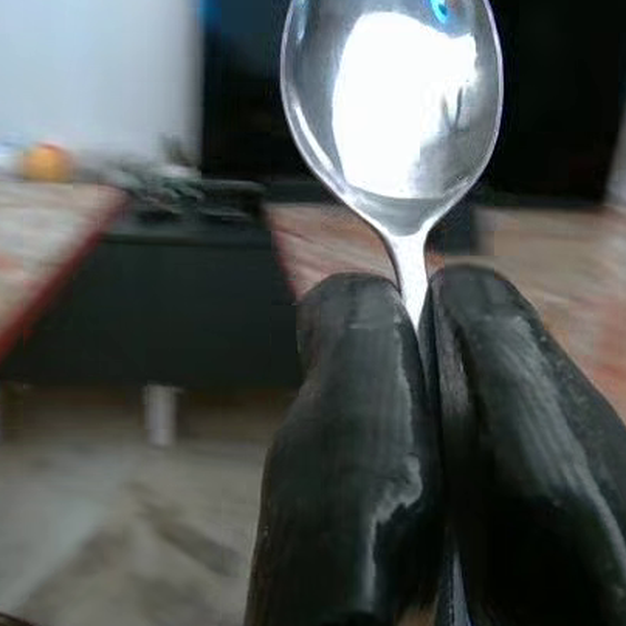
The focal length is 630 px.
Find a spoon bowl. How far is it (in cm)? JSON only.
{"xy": [395, 81], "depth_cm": 11.4}
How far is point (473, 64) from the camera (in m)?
0.116
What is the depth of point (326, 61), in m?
0.115
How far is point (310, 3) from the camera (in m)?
0.113
